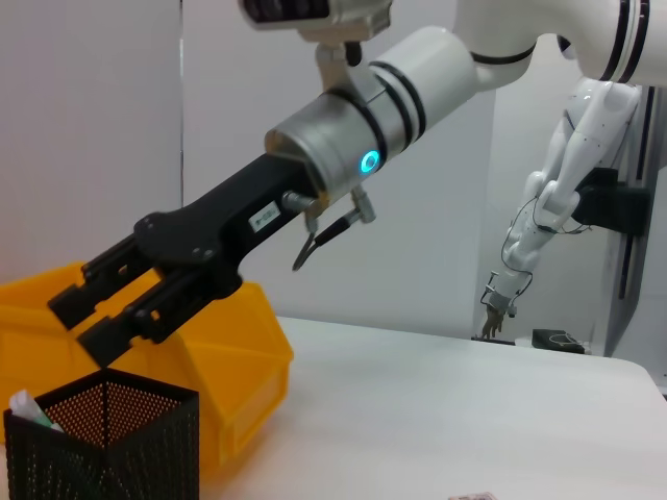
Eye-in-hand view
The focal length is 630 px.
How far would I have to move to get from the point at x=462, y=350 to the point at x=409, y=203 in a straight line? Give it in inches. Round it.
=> 8
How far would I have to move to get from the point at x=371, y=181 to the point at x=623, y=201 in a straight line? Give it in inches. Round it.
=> 55
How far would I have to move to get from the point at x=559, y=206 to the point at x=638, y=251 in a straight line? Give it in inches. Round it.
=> 10
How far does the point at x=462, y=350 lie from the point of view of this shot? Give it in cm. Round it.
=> 76
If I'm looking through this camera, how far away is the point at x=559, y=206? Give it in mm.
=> 1939
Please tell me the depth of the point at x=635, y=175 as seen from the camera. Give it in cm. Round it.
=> 195
